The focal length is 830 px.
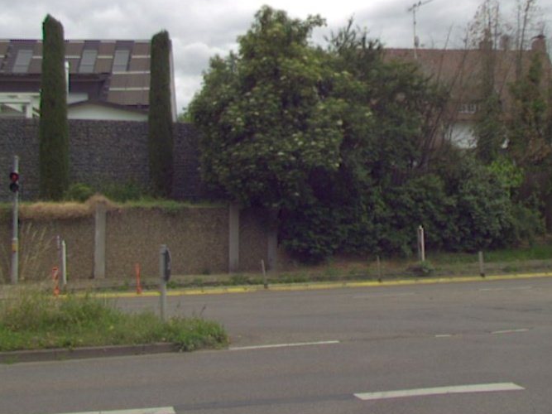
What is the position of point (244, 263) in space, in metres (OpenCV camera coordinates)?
(-0.96, 1.68, 25.46)

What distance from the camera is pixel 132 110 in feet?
160

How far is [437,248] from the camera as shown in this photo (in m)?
28.7

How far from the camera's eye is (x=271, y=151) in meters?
23.9

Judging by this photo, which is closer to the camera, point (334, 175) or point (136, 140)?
point (334, 175)

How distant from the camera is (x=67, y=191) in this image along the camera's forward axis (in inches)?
1011

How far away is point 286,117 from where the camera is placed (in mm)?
24195

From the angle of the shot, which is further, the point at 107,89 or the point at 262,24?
the point at 107,89

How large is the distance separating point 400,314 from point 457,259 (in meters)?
15.8

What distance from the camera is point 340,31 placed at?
26706 mm

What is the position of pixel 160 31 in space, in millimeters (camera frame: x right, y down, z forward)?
(-3729, -5505, 26508)

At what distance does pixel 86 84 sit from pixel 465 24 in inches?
977

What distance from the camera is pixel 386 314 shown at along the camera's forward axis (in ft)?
43.3

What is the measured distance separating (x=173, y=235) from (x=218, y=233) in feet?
4.65

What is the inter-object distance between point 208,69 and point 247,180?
3730 millimetres

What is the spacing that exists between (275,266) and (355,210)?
3.03m

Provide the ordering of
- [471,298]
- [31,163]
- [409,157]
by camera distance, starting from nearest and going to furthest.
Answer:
[471,298] → [31,163] → [409,157]

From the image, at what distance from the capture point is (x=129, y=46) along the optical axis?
5378 centimetres

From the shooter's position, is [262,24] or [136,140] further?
[136,140]

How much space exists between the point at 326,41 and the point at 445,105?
470 cm

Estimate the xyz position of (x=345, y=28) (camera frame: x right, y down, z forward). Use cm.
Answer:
(227, -566, 2675)

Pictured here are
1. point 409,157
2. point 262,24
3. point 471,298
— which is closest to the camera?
point 471,298

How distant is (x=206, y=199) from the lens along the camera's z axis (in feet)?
91.7
